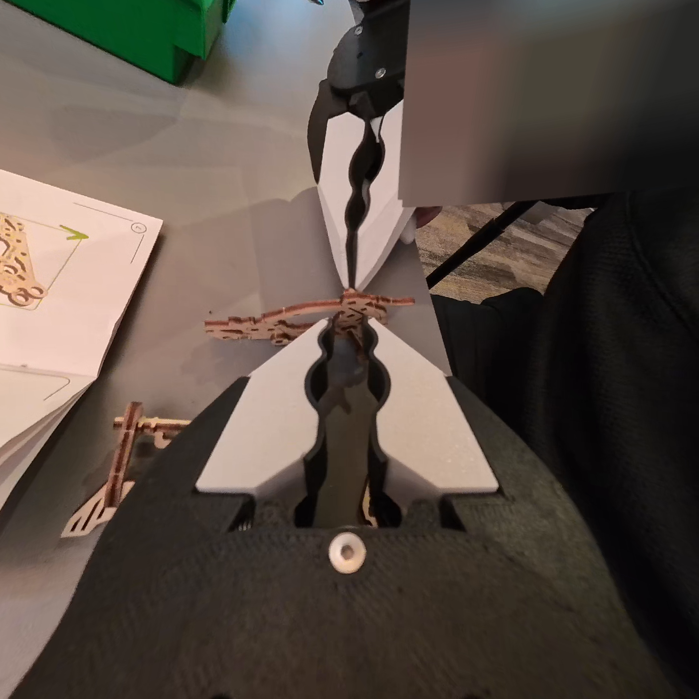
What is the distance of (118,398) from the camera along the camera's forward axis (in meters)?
0.122

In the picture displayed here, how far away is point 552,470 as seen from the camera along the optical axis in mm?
191

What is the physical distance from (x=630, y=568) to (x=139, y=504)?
23.6 centimetres

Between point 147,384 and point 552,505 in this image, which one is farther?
point 147,384

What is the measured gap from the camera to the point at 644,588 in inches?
6.09

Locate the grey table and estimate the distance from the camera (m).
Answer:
(234, 151), 0.205 m

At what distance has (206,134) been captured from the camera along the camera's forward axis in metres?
0.200

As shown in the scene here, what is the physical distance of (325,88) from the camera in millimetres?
175

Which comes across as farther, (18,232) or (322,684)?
(18,232)

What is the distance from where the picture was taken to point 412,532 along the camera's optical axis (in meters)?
0.052

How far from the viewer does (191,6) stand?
0.166 m

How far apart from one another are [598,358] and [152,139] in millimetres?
306

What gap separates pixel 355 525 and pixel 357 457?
32 mm

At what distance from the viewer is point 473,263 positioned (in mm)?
1661

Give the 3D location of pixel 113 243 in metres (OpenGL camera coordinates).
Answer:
(-0.113, 0.051, -0.140)

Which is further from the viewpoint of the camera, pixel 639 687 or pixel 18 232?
pixel 18 232

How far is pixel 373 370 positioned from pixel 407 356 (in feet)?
0.043

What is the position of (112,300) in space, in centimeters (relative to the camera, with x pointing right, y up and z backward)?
(-10.4, 2.2, -12.9)
